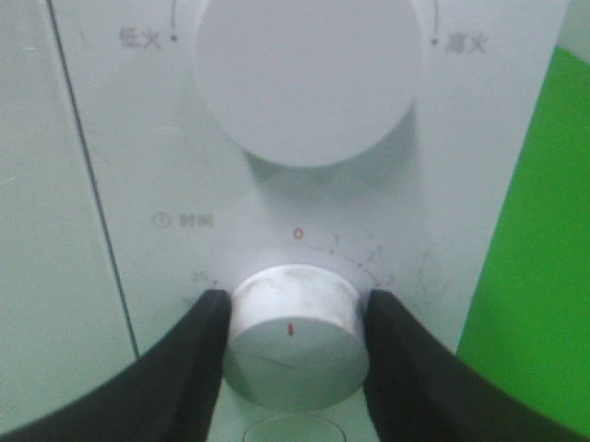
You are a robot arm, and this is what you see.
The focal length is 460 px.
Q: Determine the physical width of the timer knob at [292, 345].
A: Close to 0.032 m.
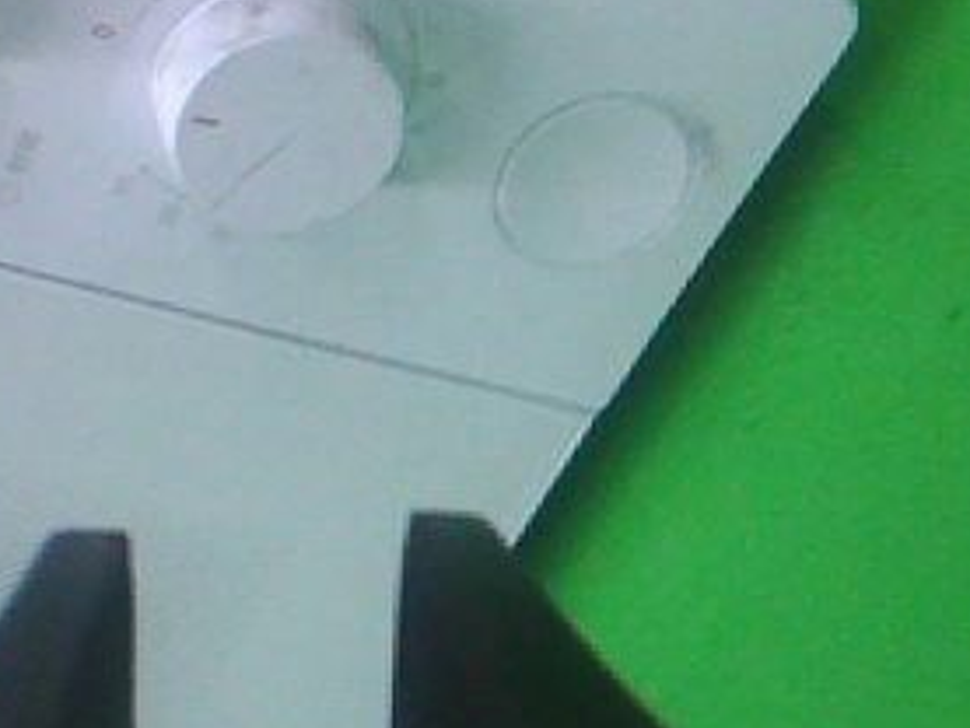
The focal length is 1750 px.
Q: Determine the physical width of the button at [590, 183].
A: Close to 0.035 m.
